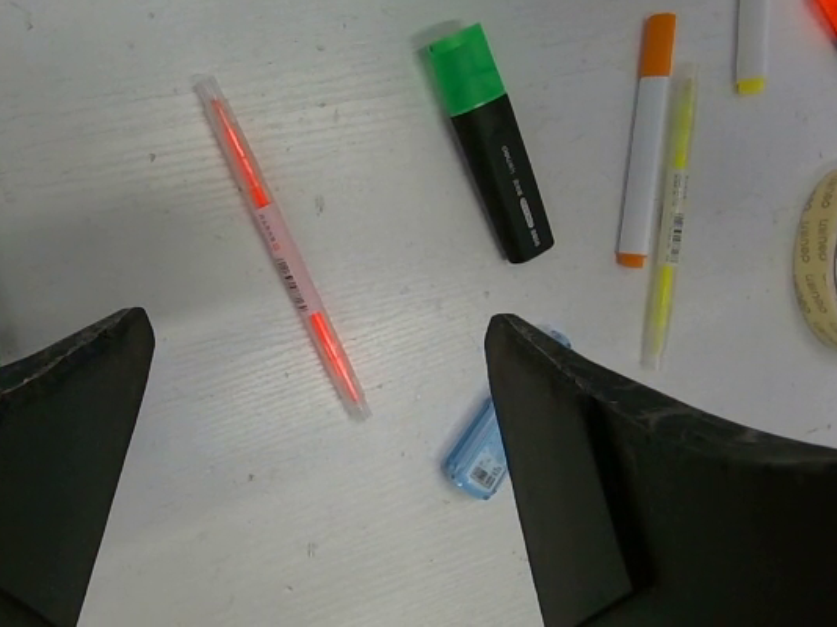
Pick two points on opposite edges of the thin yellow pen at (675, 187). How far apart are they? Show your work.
Actual size ~ 15.5 cm
Edges: (652, 368), (691, 65)
Apparent size = sqrt((691 - 652)**2 + (368 - 65)**2) = 305 px
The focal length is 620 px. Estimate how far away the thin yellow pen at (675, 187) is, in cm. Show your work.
Distance = focal length * actual size / apparent size = 620 * 15.5 / 305 = 31.5 cm
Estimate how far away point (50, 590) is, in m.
0.101
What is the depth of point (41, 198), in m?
0.228
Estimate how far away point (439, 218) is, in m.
0.275
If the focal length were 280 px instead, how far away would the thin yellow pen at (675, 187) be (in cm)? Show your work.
Distance = focal length * actual size / apparent size = 280 * 15.5 / 305 = 14.2 cm
